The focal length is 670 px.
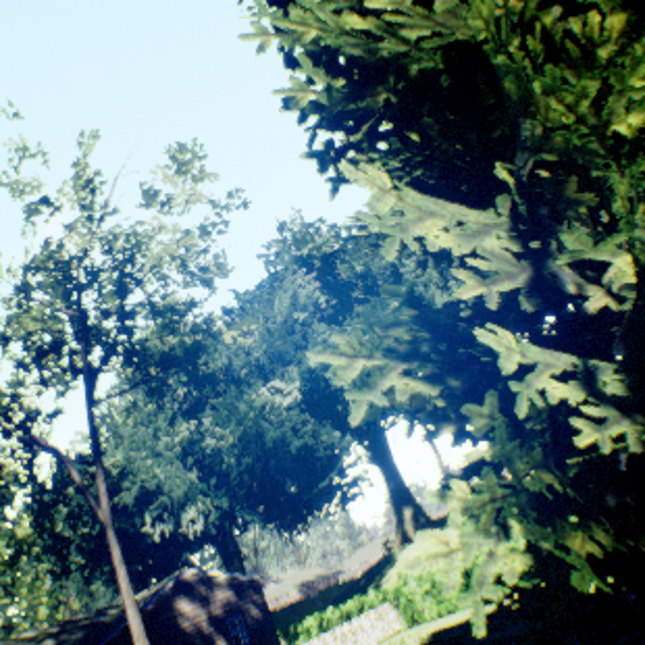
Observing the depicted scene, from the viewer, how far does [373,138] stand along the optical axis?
10.2m

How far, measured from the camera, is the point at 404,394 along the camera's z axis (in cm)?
832

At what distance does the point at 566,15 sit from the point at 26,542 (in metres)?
52.3

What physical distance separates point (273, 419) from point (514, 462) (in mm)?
39151

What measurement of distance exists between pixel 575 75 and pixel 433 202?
8.10 ft

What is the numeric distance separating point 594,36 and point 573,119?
1221mm

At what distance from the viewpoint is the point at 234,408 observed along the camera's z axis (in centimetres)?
4234

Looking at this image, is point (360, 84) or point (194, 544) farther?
point (194, 544)

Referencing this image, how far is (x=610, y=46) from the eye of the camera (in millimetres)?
7488

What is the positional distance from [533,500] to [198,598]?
113ft

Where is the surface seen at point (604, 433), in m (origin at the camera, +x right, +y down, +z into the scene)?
(2.64, 1.03, 6.67)

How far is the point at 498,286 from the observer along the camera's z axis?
7.19 metres

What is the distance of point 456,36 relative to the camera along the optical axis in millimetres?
8289

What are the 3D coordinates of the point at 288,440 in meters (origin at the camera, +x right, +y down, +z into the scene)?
(-2.42, 7.61, 44.33)

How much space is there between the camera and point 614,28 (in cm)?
773

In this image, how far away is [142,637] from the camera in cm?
2570

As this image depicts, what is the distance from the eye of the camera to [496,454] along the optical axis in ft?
20.1

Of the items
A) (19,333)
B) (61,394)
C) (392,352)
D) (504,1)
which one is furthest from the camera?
(61,394)

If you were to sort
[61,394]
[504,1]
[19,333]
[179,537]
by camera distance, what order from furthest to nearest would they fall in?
[179,537] → [61,394] → [19,333] → [504,1]

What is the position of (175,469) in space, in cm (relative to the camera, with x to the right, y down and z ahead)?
(-1014, 989, 4535)

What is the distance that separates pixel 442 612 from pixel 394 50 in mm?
28415

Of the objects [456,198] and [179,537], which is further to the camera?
[179,537]

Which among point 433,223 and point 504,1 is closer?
point 504,1
